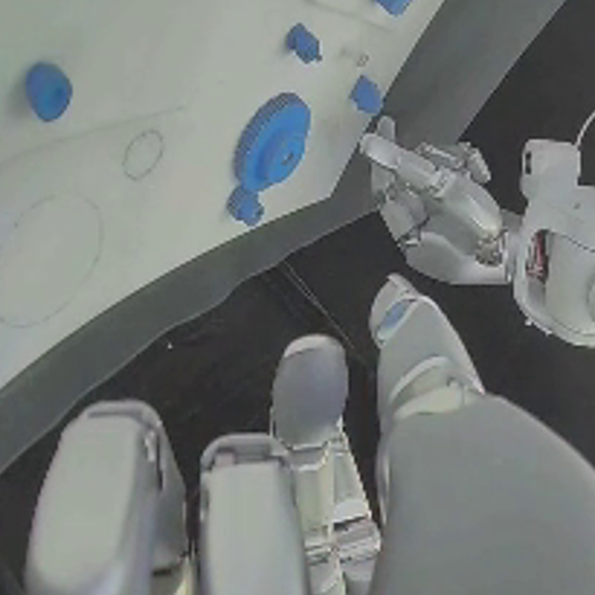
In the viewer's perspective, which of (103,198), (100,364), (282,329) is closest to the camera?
(103,198)

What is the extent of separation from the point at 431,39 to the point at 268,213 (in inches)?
7.95

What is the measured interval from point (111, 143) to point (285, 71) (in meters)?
0.113

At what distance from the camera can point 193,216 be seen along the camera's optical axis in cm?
27.2

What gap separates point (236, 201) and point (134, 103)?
125mm

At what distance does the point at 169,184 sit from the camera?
0.763 ft

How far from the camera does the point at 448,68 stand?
1.410ft

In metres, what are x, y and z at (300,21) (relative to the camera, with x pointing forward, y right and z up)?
(0.222, -0.006, 0.129)

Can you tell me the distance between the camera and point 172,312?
33.4 centimetres

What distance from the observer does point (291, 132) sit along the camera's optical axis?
271 millimetres

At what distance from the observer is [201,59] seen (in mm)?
190

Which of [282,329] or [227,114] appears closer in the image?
[227,114]

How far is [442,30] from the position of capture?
13.82 inches

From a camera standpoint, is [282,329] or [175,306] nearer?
[175,306]

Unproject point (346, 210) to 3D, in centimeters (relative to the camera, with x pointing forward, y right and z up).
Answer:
(52.5, 6.2, 9.3)

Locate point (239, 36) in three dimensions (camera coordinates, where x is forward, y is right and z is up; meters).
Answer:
(0.199, -0.035, 0.108)

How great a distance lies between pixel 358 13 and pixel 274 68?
6.1 centimetres

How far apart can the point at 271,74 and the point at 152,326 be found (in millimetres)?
176

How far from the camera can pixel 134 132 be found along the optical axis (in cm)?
18.8

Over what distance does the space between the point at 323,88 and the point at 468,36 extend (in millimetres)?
228

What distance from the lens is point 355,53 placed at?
286 millimetres

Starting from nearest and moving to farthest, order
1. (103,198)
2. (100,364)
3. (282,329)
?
(103,198) < (100,364) < (282,329)

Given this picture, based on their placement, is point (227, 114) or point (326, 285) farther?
point (326, 285)
